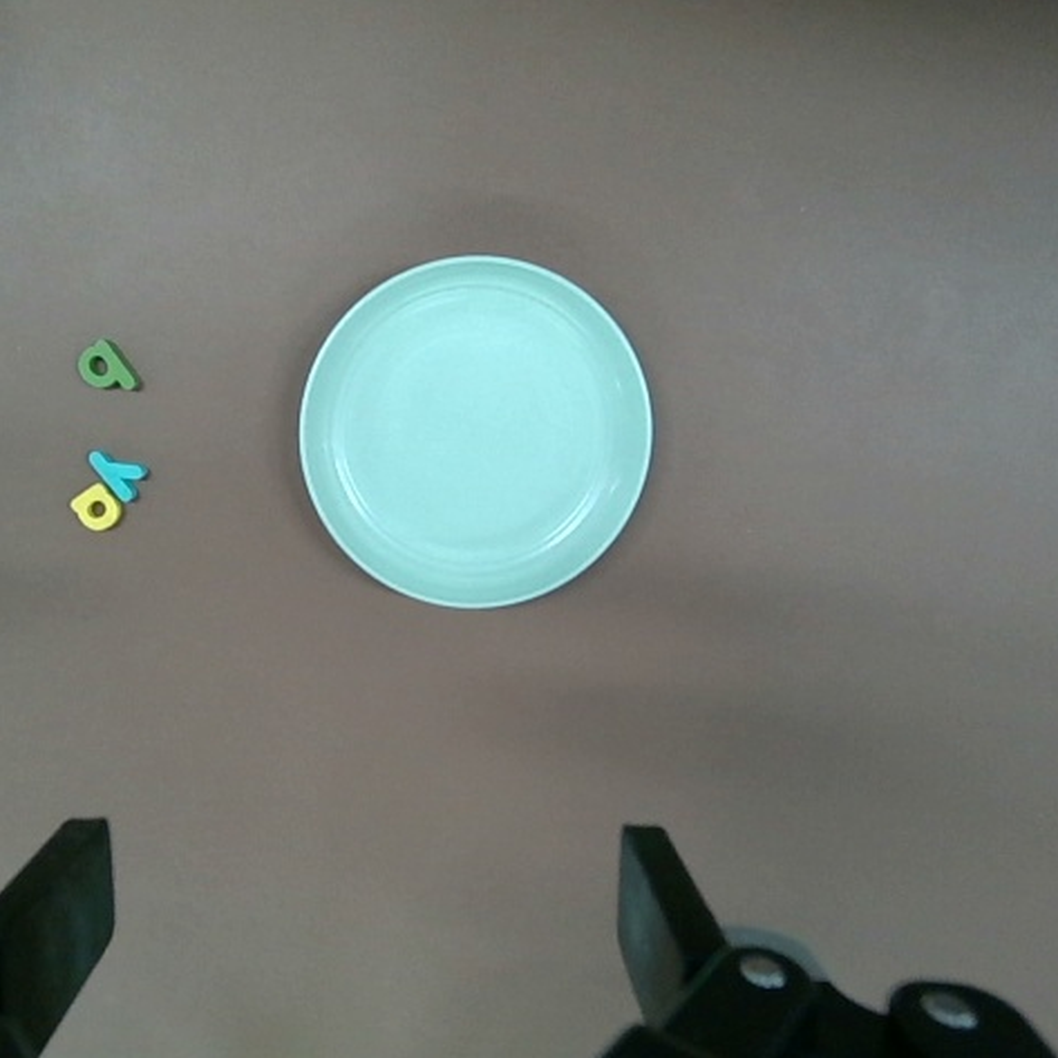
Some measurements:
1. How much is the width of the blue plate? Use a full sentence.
The blue plate measures 197 millimetres across.
